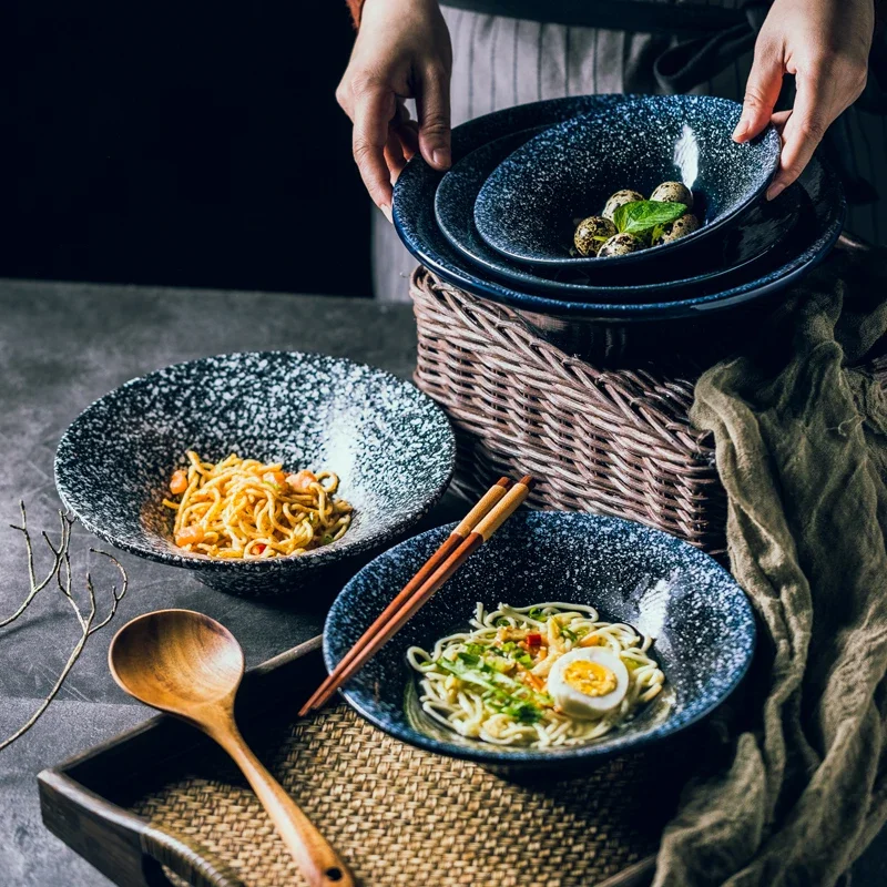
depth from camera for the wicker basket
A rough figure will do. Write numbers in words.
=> One hundred fourteen centimetres.
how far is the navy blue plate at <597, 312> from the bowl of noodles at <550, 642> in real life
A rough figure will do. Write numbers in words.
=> Twenty centimetres.
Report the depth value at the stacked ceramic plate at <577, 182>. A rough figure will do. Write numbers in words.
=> One hundred twenty-two centimetres.
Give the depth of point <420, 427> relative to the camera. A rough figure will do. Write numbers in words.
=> One hundred twenty-two centimetres.
